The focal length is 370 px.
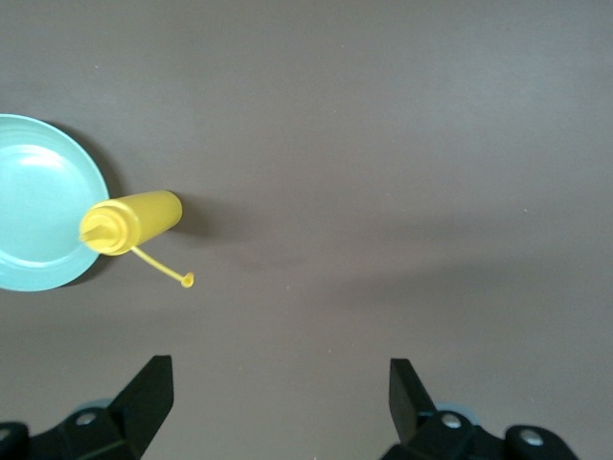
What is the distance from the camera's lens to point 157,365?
0.14 metres

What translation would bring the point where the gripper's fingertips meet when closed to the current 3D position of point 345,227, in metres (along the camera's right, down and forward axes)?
(0.056, -0.065, 0.297)

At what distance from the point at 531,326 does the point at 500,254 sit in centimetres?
11.6

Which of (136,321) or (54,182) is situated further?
(136,321)

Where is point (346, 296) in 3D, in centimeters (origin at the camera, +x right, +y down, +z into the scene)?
(4.8, 8.4, 47.9)

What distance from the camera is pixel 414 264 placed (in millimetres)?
477

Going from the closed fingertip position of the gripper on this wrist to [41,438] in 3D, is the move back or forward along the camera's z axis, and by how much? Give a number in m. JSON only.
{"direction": "back", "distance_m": 0.059}

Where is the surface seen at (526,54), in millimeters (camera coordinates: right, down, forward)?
(258, -211, 436)

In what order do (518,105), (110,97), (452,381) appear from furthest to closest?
1. (452,381)
2. (518,105)
3. (110,97)

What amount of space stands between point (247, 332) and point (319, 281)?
115mm

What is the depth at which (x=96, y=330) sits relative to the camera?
468 millimetres

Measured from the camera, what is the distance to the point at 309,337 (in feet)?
1.60

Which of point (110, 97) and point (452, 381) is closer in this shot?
point (110, 97)

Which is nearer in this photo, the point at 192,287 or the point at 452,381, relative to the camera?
the point at 192,287

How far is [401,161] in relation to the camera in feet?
1.48

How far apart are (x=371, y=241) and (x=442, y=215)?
0.10m

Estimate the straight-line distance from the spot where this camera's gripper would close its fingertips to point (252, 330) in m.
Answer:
0.33

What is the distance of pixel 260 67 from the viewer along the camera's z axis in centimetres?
42.0

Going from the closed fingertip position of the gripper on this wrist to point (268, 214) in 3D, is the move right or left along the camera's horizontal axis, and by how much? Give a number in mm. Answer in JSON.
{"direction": "left", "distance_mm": 38}

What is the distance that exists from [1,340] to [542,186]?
712 mm

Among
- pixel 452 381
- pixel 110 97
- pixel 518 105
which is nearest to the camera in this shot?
pixel 110 97

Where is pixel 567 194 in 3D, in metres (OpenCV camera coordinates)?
(0.332, -0.048, 0.472)

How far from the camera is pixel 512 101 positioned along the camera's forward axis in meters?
0.45

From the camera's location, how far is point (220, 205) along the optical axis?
0.45m

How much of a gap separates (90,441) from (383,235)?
0.40 m

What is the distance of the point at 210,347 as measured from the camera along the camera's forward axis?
0.48 meters

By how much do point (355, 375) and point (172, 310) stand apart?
0.26m
